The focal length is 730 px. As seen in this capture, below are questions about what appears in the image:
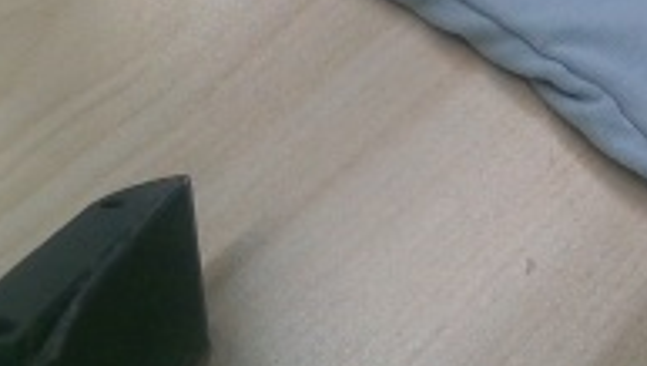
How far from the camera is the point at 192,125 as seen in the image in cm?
12.1

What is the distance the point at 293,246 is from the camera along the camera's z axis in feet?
0.357

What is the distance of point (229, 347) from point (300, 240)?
0.018 metres

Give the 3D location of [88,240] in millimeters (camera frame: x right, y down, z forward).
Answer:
(-23, 6, 76)

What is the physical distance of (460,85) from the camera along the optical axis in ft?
0.388

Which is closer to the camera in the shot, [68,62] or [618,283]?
[618,283]

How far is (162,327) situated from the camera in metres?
0.082

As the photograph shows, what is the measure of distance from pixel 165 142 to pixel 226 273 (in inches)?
0.99

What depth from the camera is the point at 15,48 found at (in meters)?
0.132

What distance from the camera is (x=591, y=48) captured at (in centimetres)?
11.4

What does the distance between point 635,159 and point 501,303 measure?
0.030 metres

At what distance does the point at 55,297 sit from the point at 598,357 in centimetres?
6.8

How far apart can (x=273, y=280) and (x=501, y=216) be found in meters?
0.035

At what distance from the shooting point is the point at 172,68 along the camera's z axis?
0.127 m

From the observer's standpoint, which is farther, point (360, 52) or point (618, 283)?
point (360, 52)

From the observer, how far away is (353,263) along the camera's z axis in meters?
0.106

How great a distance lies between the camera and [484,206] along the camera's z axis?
0.108 m

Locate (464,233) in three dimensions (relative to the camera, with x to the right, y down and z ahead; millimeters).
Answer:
(21, 7, 106)

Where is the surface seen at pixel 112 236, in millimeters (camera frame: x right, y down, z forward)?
(-21, 5, 77)
